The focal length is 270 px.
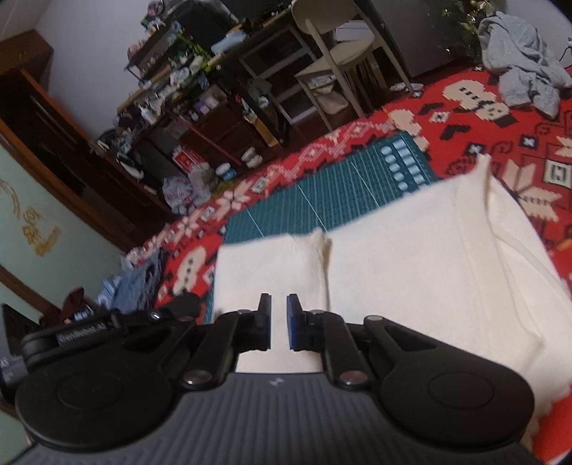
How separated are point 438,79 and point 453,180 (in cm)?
149.7

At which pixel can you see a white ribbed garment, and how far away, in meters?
(422,258), 0.170 meters

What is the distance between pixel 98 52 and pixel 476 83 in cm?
262.4

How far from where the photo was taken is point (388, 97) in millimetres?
1318

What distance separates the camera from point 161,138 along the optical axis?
87.60 inches

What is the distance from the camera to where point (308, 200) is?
333mm

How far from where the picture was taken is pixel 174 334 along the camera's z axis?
0.246ft

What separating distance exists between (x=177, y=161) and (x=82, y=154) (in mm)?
1136

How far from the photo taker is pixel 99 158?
1.994 meters

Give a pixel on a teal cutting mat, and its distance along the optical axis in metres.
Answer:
(343, 179), 0.314 metres

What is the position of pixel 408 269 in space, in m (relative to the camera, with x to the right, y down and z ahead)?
(0.096, 0.024, 0.173)

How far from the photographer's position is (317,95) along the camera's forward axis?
5.068ft

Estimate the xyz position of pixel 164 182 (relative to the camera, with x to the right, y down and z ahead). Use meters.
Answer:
(-1.000, -0.478, 2.217)

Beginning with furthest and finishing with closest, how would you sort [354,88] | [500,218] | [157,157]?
[157,157]
[354,88]
[500,218]

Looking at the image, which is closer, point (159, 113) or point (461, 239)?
point (461, 239)

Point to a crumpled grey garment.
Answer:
(526, 61)

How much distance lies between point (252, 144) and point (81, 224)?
1380 millimetres

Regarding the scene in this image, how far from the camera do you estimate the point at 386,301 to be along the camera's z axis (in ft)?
0.560

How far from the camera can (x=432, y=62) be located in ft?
3.711

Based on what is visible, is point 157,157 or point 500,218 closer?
point 500,218
